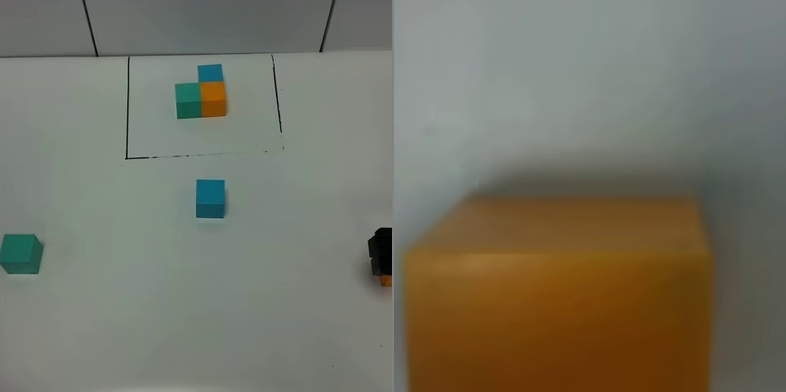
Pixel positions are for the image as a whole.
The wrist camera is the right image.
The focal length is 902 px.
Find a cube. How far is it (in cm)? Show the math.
Position in the image: (560, 366)
Endpoints: (408, 367), (711, 367)
Size in pixels = 711 - 408 = 303 px
Physical size ~ 4.0 cm
Distance = focal length * physical size / size in pixels = 902 * 4.0 / 303 = 11.9 cm
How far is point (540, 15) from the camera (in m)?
0.14
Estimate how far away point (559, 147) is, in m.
0.15
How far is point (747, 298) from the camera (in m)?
0.15
